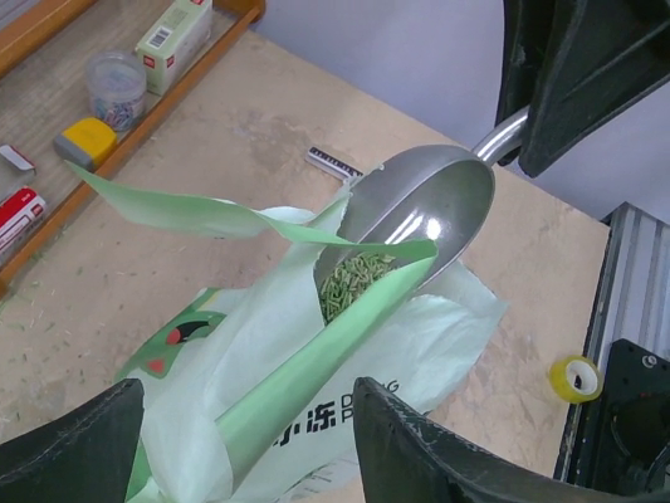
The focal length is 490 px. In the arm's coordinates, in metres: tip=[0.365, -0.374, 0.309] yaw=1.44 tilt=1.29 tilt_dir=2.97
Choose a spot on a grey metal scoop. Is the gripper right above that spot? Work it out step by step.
Grey metal scoop: pixel (431, 191)
Where the gripper would land: (240, 404)
Error right in the image ~ 0.092 m
Error up in the image ~ 0.113 m
Image right, in the arm's axes = (cos(yaw), sin(yaw)) = (cos(1.44), sin(1.44)) = (0.130, 0.991)
Image up, in the arm's axes = (-sin(yaw), cos(yaw)) = (-0.991, 0.130)
Move = error right * image right + error up * image up = 0.092 * (0.130, 0.991) + 0.113 * (-0.991, 0.130) = (-0.100, 0.106) m
Goal = tip + move = (0.365, -0.374) + (-0.100, 0.106) = (0.265, -0.268) m
Length of the move = sqrt((-0.100)**2 + 0.106**2) = 0.146 m
Lined up (within 0.02 m)? 0.146 >= 0.02, so no
